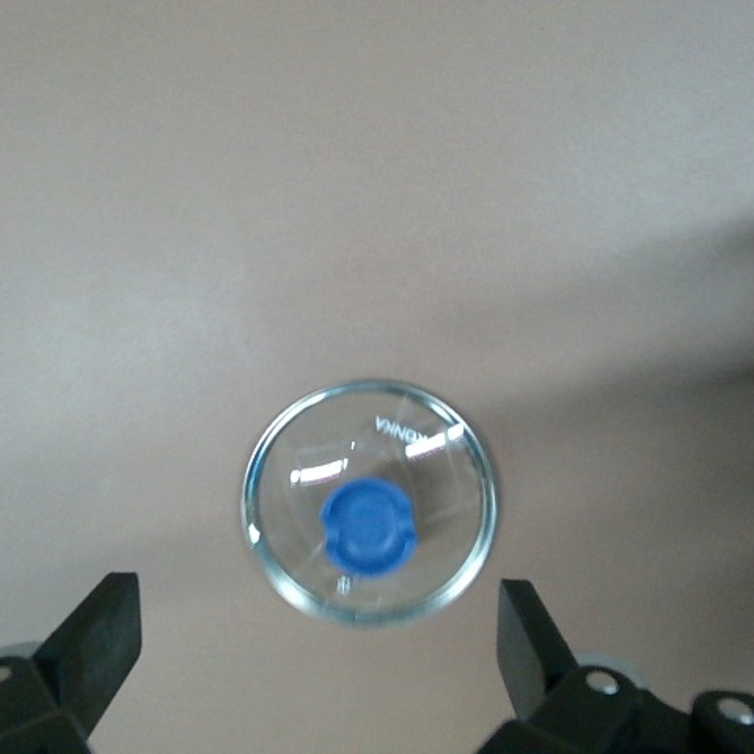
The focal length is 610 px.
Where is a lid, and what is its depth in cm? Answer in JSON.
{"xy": [369, 503], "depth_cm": 37.3}
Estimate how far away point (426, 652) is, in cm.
43.2
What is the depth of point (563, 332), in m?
0.403
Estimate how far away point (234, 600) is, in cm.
43.4
